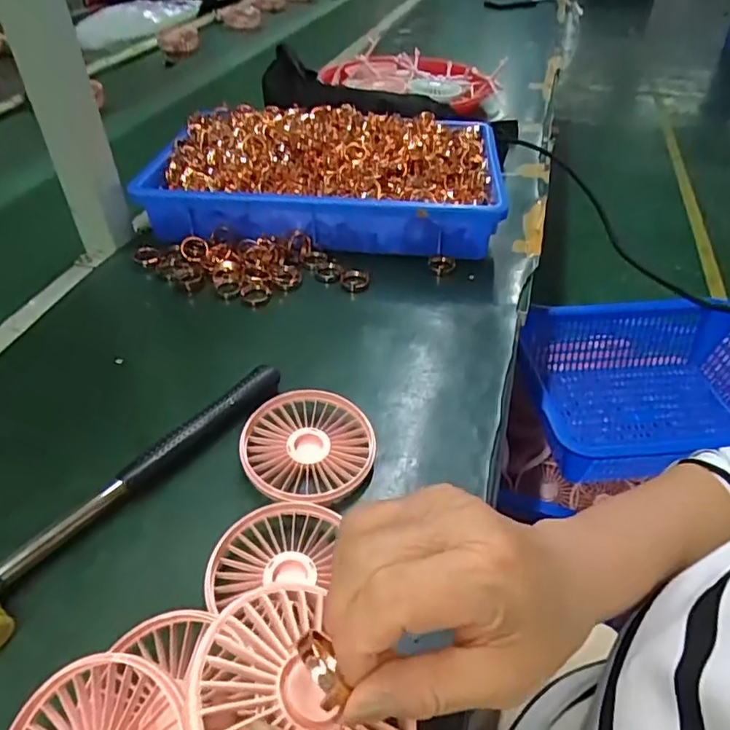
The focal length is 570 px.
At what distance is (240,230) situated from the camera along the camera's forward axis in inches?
22.16

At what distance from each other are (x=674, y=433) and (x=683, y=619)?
673mm

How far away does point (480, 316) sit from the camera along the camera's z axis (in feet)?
1.66

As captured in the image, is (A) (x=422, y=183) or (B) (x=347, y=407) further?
(A) (x=422, y=183)

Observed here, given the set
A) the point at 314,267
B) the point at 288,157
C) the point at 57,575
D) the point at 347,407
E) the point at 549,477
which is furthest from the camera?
the point at 549,477

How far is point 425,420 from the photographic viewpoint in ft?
1.36

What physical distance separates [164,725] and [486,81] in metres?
0.92

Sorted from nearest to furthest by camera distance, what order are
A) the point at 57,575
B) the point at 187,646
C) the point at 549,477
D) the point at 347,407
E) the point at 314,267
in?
the point at 187,646 < the point at 57,575 < the point at 347,407 < the point at 314,267 < the point at 549,477

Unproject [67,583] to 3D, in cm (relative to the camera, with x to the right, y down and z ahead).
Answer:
(-16.5, 12.1, 31.5)

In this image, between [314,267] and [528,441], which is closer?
[314,267]

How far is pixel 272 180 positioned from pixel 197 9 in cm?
87.3

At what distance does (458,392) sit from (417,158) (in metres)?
0.31

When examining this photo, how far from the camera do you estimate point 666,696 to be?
0.693 feet

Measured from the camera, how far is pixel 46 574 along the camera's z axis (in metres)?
0.32

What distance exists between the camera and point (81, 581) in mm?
316

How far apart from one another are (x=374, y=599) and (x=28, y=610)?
227mm

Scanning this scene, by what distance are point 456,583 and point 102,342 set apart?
38.3cm

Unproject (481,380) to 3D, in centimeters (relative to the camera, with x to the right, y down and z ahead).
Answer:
(9.0, 1.2, 44.0)

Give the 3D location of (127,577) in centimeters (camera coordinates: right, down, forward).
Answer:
(-13.3, 11.8, 31.8)

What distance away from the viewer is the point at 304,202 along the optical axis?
52.7 cm

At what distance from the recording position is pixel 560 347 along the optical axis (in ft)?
2.99

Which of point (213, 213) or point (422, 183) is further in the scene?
point (422, 183)

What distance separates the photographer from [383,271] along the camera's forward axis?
0.55 meters
